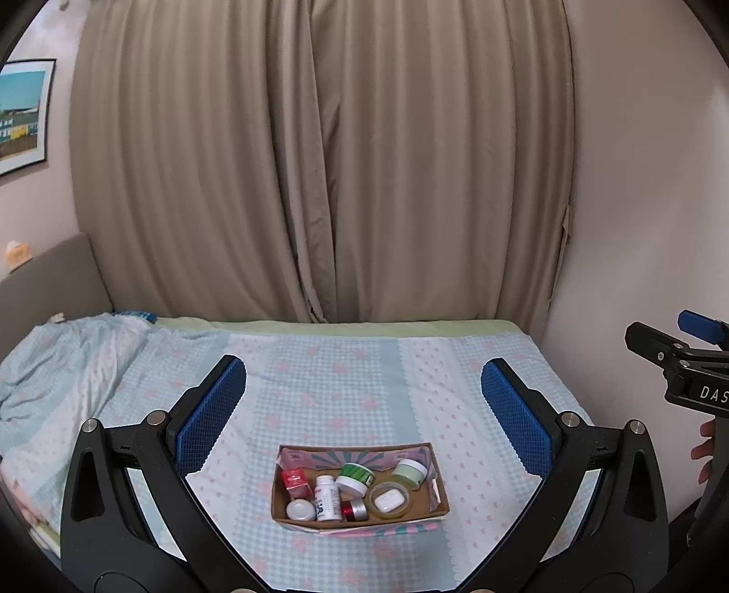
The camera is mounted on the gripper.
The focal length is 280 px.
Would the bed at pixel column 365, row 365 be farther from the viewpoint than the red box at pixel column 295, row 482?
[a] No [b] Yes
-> [b]
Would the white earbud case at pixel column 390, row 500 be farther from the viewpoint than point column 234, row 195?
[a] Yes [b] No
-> [b]
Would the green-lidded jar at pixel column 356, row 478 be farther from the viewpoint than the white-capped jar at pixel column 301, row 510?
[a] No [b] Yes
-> [b]
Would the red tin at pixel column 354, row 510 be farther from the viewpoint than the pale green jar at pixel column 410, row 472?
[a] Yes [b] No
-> [b]
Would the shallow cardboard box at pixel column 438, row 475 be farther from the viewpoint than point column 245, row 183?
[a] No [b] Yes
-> [a]
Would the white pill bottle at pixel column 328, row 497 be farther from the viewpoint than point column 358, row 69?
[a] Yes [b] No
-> [b]
